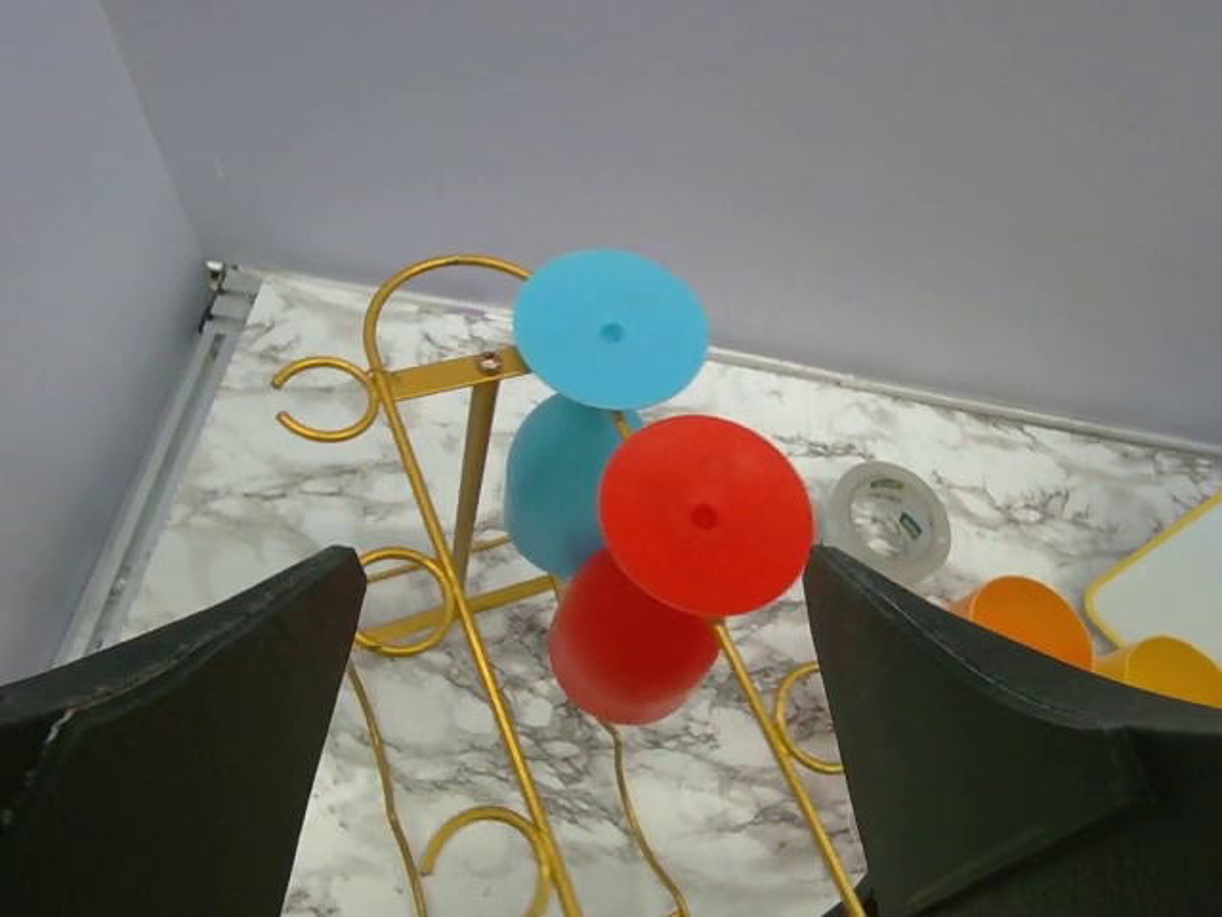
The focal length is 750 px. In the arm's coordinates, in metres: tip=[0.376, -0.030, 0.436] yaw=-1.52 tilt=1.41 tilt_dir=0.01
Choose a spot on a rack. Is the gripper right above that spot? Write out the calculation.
Rack: pixel (388, 386)
Going straight down, the gripper lands at: (468, 803)
Offset right in the image ≈ -0.054 m
Offset up in the image ≈ 0.097 m
Image right, in the arm's axes = (cos(yaw), sin(yaw)) = (cos(-1.52), sin(-1.52)) = (0.051, -0.999)
Image up, in the arm's axes = (-sin(yaw), cos(yaw)) = (0.999, 0.051)
Move = offset right × image right + offset up × image up = -0.054 × (0.051, -0.999) + 0.097 × (0.999, 0.051) = (0.094, 0.059) m
New position = tip + move = (0.376, -0.030) + (0.094, 0.059) = (0.470, 0.029) m
Distance to move = √(0.094² + 0.059²) = 0.111 m
Lined up (within 0.02 m)? 0.111 ≥ 0.02, so no
